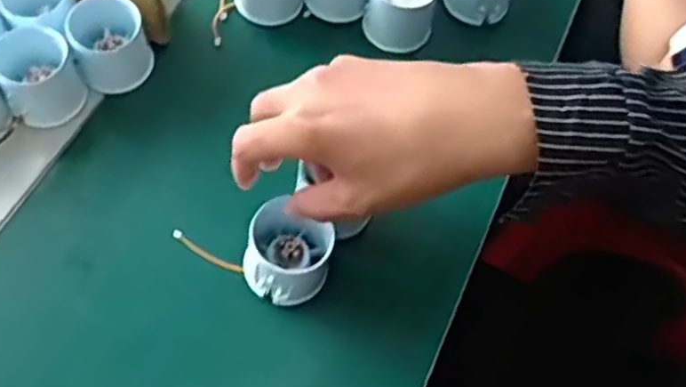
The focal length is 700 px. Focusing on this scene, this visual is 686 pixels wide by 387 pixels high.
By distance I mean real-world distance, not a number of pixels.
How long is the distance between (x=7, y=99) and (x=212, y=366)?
23.7cm

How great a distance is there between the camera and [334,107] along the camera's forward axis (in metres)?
0.345

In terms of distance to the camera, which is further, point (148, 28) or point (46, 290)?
point (148, 28)

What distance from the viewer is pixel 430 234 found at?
48.0 centimetres

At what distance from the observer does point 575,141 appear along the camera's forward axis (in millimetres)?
332

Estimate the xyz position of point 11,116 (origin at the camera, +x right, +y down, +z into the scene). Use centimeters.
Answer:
(-24.0, -5.6, 49.7)

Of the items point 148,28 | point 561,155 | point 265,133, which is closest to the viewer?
point 561,155

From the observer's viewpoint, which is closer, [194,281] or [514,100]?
[514,100]

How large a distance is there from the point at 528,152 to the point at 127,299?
11.00 inches

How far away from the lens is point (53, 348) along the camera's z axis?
0.434 metres

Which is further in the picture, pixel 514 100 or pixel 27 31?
pixel 27 31

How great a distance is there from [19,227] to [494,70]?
1.030 feet

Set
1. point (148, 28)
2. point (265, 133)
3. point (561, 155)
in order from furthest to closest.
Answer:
point (148, 28), point (265, 133), point (561, 155)

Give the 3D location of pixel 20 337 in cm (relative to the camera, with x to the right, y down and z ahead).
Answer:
(-19.8, 8.8, 42.8)

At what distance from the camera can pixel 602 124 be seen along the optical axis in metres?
0.336

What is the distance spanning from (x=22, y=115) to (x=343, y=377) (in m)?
0.294

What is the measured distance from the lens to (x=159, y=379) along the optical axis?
17.73 inches

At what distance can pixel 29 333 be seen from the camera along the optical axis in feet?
1.414

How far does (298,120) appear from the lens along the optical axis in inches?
13.73

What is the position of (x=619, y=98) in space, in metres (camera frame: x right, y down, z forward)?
(0.135, -0.047, 0.343)

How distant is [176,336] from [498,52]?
45.8 centimetres

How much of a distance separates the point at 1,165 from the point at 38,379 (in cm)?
16.8

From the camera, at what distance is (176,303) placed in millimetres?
469
